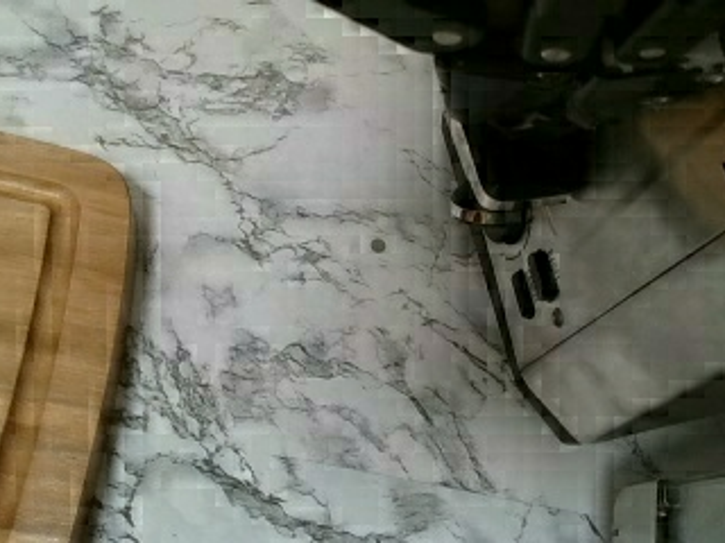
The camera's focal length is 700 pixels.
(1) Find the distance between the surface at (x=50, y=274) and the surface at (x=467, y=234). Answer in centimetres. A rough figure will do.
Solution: 15
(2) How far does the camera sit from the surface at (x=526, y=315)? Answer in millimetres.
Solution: 222
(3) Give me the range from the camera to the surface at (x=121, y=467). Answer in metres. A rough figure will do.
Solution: 0.23
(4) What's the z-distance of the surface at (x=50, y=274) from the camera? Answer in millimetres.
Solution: 232
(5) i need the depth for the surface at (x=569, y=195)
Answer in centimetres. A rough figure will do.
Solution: 19
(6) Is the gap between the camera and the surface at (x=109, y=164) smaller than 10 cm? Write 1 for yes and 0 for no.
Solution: 0
